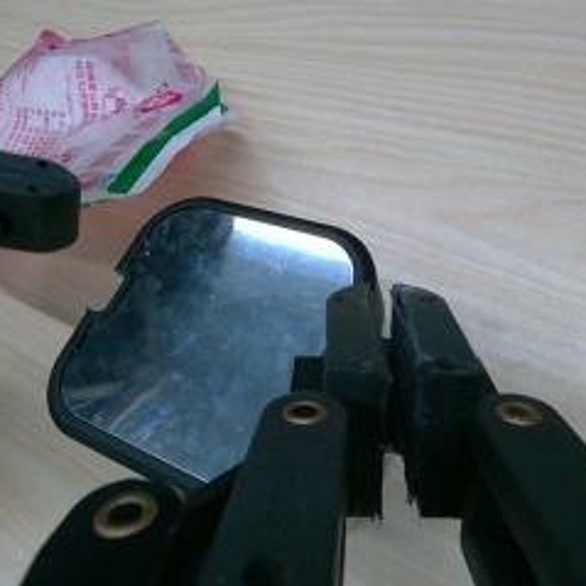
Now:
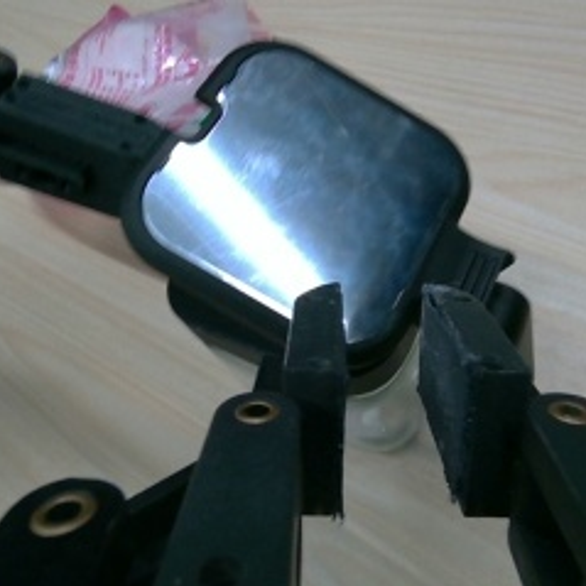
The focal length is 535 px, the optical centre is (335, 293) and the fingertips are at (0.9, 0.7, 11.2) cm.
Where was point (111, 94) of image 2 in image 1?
[37, 137]
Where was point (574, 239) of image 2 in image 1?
[532, 277]
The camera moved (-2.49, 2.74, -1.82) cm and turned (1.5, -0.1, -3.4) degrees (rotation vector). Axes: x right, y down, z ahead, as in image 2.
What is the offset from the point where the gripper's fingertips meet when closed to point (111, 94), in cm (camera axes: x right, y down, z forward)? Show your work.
Same point in image 1: (37, 137)
Lens distortion: small
With the camera's turn undone = (37, 137) rotated by (-1.5, 0.1, 3.4) degrees = (50, 135)
Parallax in x = 50 − 111 = -61 px
Pixels from centre = 50 − 335 = -285 px
Depth = (focal length × move right − pixels from centre × move ahead) / parallax = (535 × (-2.49) − (-285) × (-1.82)) / (-61) = (-1332.15 − 518.7) / (-61) = -1850.85 / (-61) = 30.3 cm
Right of the camera ≈ -12.8 cm
Down from the camera ≈ -11.4 cm
Offset = (right, down, depth) − fingertips = (-12.8, -11.4, 30.3) − (0.9, 0.7, 11.2) = (-13.7, -12.1, 19.1) cm
Between the fingers? no
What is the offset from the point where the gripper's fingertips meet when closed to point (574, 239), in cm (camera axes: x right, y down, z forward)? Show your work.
Same point in image 1: (532, 277)
Lens distortion: small
With the camera's turn undone = (532, 277) rotated by (-1.5, 0.1, 3.4) degrees = (533, 303)
Parallax in y = 303 − 239 = 64 px
Pixels from centre = 303 − 293 = 10 px
Depth = (focal length × move down − pixels from centre × move ahead) / parallax = (535 × 2.74 − 10 × (-1.82)) / 64 = (1465.9 − (-18.2)) / 64 = 1484.1 / 64 = 23.2 cm
Right of the camera = (x − centre x) × depth / focal length = (574 − 335) × 23.2 / 535 = 10.4 cm
Down from the camera = (y − centre y) × depth / focal length = (239 − 293) × 23.2 / 535 = -2.3 cm
Offset = (right, down, depth) − fingertips = (10.4, -2.3, 23.2) − (0.9, 0.7, 11.2) = (9.5, -3.0, 12.0) cm
Between the fingers? no
